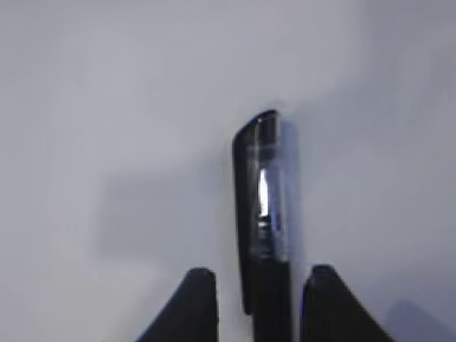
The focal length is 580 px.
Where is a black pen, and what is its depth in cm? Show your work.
Position in the image: (256, 146)
Opposite edges: (242, 291), (290, 288)
Size in the image = √((290 − 242)² + (291 − 288)²) = 48 px
Physical size ≈ 1.3 cm
Depth = focal length × physical size / size in the image = 580 × 1.3 / 48 = 15.7 cm
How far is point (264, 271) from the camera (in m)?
0.148
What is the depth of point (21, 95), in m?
0.161
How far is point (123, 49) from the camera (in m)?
0.159
